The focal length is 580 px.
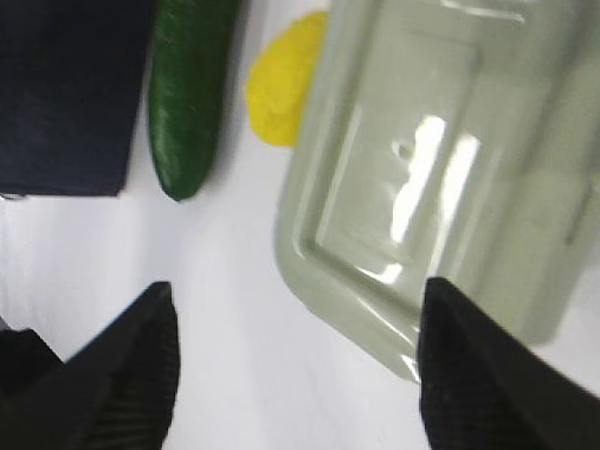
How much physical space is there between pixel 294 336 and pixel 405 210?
147 mm

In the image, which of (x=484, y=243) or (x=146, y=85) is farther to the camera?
(x=146, y=85)

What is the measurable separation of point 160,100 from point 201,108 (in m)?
0.02

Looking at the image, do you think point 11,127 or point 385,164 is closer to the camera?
point 385,164

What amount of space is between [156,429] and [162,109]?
24.3 centimetres

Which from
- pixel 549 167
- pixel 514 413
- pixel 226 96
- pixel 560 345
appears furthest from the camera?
pixel 226 96

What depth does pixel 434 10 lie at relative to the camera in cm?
17.2

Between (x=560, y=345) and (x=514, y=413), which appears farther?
(x=560, y=345)

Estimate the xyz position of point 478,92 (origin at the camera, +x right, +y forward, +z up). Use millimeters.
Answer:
(51, 163, 37)

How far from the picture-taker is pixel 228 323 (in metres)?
0.35

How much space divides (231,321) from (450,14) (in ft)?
0.77

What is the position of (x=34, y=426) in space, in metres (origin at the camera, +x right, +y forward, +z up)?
(-0.032, 0.071, -0.024)

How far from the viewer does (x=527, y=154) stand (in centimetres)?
15.7

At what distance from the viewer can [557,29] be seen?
5.79 inches

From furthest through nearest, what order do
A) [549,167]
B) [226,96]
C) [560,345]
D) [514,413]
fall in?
[226,96] > [560,345] > [549,167] > [514,413]

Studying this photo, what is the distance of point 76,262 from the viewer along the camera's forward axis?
1.630 ft

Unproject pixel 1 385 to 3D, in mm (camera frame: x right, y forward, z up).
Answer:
(-309, 616, -166)

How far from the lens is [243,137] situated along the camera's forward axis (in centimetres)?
32.7

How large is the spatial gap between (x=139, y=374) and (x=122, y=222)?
0.36m

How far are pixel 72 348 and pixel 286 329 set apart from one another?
28.4 cm

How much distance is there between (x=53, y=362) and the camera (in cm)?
54.5

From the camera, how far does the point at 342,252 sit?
20.5 centimetres

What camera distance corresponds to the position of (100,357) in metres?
0.09
